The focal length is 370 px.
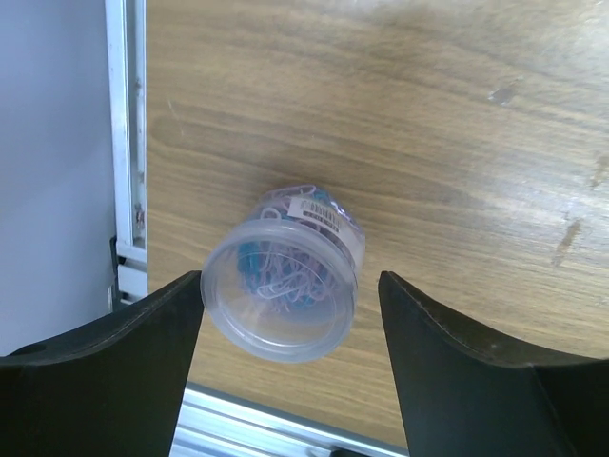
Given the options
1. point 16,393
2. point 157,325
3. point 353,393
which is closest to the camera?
point 16,393

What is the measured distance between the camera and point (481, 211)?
16.1 cm

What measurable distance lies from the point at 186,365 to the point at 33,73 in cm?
14.6

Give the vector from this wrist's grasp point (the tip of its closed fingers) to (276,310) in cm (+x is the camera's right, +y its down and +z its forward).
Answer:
(-0.6, 1.3, 0.4)

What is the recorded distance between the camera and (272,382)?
23.8 cm

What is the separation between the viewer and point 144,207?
0.708 ft

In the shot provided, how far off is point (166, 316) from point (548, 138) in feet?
0.50

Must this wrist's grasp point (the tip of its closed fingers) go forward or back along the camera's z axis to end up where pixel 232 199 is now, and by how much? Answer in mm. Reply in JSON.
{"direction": "forward", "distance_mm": 32}

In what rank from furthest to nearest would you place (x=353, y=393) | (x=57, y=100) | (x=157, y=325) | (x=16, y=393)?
(x=353, y=393)
(x=57, y=100)
(x=157, y=325)
(x=16, y=393)

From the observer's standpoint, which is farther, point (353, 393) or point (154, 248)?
point (353, 393)

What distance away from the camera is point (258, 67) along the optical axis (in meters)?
0.15

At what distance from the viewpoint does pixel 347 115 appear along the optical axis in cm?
15.3

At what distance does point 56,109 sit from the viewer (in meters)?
0.18

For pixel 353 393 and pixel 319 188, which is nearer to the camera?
pixel 319 188

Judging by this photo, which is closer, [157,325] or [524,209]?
[157,325]

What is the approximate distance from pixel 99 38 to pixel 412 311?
0.650ft

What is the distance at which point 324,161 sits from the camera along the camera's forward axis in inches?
6.46

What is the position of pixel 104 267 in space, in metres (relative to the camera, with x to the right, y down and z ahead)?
(-0.141, 0.024, 0.257)

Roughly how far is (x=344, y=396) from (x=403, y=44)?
0.20 metres

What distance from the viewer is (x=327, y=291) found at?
0.464 ft

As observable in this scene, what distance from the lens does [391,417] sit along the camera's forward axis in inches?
9.11

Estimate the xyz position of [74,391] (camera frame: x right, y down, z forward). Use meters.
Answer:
(-0.043, 0.029, 0.068)

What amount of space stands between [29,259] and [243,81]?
150 millimetres

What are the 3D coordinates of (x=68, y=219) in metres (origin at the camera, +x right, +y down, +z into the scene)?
(-0.139, -0.008, 0.215)

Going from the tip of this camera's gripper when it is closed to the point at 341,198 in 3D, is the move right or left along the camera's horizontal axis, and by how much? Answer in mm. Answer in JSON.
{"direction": "right", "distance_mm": 22}

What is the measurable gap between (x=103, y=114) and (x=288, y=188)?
119mm

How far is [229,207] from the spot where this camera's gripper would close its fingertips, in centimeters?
5.6
